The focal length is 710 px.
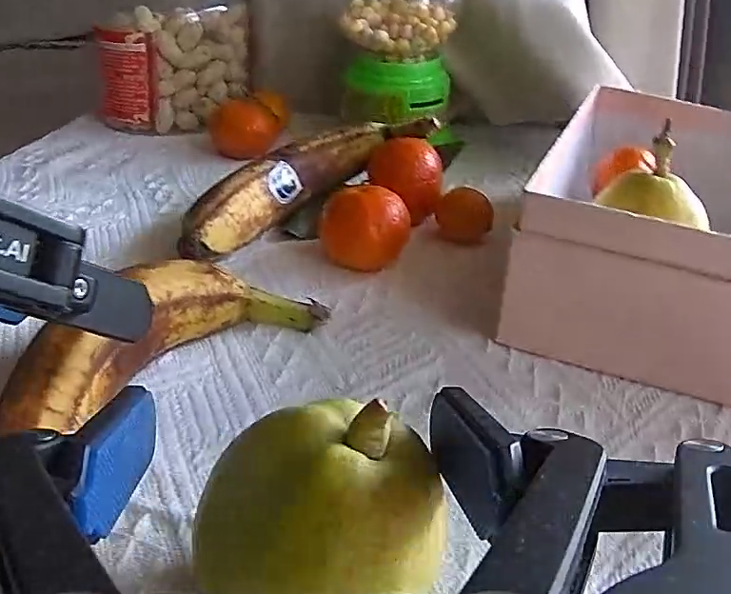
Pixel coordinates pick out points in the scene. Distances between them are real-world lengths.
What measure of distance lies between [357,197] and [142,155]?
0.654 ft

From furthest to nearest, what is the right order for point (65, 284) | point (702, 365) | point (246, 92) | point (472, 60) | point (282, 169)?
1. point (246, 92)
2. point (472, 60)
3. point (282, 169)
4. point (702, 365)
5. point (65, 284)

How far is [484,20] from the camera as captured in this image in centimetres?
44.0

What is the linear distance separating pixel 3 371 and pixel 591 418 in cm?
21.9

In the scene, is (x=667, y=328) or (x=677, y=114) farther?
(x=677, y=114)

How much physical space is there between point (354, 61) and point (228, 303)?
0.785 feet

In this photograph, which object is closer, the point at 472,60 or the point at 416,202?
the point at 416,202

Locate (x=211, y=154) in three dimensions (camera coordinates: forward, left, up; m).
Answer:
(0.454, 0.101, 0.094)

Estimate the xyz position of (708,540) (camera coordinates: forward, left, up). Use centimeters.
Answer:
(7.0, -3.9, -2.8)

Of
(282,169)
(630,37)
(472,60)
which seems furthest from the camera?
(630,37)

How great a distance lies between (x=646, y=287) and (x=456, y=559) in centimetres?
12.6

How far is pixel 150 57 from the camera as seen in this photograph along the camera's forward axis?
45.8cm

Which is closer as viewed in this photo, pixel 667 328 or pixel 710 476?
pixel 710 476

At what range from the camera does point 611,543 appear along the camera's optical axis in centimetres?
18.5

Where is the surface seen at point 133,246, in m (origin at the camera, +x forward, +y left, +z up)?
(0.341, 0.115, 0.025)

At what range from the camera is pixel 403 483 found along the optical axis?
0.110 metres

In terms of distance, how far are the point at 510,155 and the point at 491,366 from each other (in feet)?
0.801

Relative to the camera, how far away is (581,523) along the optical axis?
75 mm

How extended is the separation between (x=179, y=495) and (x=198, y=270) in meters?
0.098

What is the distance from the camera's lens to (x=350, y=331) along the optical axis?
0.287 metres

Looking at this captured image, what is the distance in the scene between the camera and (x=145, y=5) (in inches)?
17.98

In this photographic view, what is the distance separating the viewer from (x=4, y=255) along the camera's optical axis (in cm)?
12.4

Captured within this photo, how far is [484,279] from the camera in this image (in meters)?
0.327
